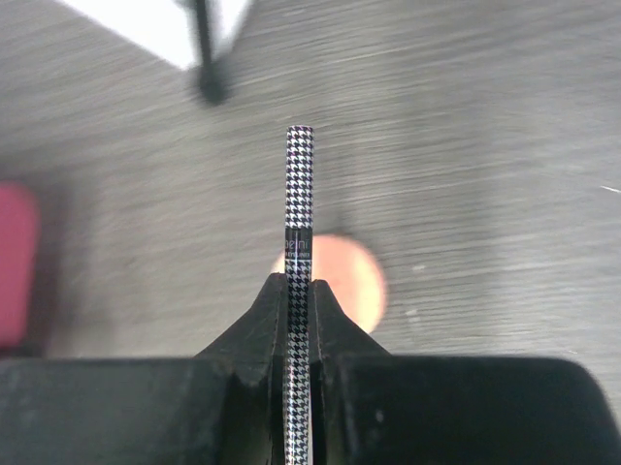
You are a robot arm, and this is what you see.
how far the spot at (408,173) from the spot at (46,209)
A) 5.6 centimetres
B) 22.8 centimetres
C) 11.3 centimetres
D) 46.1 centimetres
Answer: B)
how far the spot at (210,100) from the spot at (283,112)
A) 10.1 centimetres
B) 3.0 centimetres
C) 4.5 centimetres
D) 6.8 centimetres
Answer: C)
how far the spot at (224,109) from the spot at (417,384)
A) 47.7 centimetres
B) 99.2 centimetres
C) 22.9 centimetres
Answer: C)
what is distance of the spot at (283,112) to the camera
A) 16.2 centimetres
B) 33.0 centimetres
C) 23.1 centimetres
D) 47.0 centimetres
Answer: C)
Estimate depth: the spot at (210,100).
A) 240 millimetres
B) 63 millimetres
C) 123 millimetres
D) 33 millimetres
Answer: A)
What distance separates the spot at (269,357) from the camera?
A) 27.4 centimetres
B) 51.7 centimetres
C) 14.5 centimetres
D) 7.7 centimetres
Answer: D)
